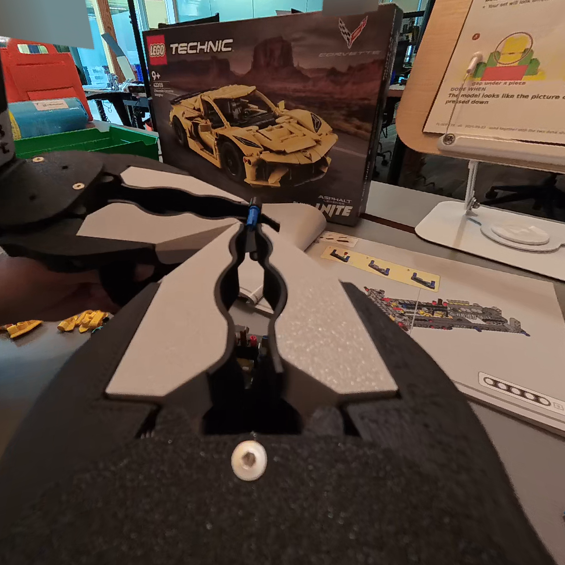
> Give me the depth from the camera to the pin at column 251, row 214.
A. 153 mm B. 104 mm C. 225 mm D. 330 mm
A
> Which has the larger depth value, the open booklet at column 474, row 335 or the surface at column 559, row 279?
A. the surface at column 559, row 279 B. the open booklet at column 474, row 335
A
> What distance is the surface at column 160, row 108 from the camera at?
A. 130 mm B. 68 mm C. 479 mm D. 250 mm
C
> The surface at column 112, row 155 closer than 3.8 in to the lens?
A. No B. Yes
A
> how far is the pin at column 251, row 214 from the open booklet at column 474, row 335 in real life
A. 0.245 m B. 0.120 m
A
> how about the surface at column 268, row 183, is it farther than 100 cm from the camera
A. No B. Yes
A
